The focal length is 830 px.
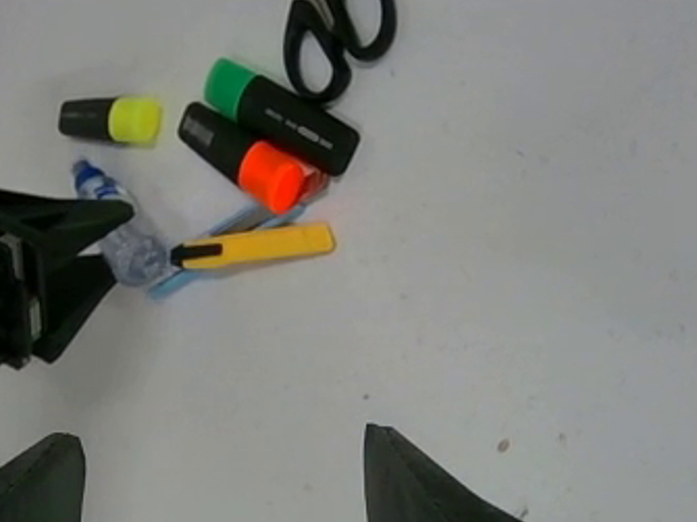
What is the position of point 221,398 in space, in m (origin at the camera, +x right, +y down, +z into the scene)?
(-0.067, 0.073, 0.429)

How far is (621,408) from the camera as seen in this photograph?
0.298 metres

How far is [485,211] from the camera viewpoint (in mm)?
343

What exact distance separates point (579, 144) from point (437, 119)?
6.6 centimetres

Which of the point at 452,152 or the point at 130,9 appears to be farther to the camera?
the point at 130,9

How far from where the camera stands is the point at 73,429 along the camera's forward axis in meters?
0.516

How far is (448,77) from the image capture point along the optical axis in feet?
1.195

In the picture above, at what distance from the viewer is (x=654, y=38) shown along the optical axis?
31.0cm

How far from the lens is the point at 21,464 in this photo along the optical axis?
11.6 centimetres

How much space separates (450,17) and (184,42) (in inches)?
7.21

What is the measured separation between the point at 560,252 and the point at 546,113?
0.180ft

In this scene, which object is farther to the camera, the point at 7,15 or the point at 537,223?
the point at 7,15

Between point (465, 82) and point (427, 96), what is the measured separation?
0.019m

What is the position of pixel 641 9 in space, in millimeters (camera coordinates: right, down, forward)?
(103, -89, 314)

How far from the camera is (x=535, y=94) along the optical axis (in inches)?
13.25

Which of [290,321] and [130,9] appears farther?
[130,9]

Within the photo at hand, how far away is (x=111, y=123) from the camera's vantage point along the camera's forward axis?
0.497 metres

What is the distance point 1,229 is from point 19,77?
28.9 centimetres

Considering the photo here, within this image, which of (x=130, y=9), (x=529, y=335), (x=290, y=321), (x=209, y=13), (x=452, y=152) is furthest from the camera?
(x=130, y=9)

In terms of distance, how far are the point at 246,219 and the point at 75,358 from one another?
0.178 metres

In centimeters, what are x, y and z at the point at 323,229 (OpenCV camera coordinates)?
(-1.2, -1.4, 39.1)

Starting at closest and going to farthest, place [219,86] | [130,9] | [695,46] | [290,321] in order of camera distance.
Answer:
[695,46], [290,321], [219,86], [130,9]

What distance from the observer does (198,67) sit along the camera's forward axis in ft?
1.554
